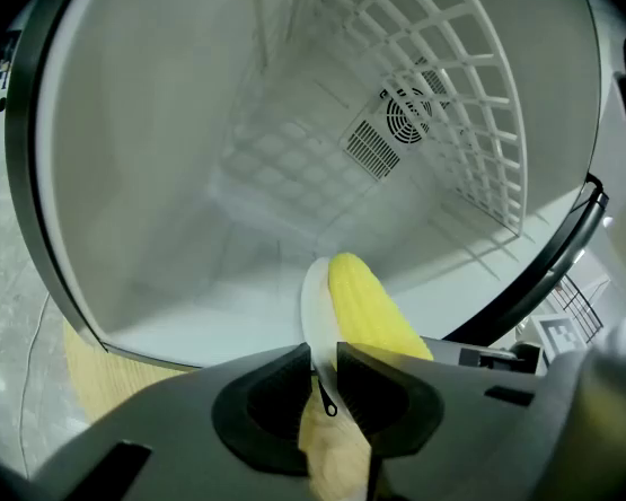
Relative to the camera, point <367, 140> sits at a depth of 21.3cm.
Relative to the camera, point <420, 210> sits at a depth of 29.9cm.
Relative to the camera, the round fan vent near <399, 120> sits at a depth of 18.6cm.
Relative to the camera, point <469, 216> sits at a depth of 22.7cm.
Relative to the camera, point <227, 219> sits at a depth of 19.0cm.
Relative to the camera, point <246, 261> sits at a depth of 16.4cm.
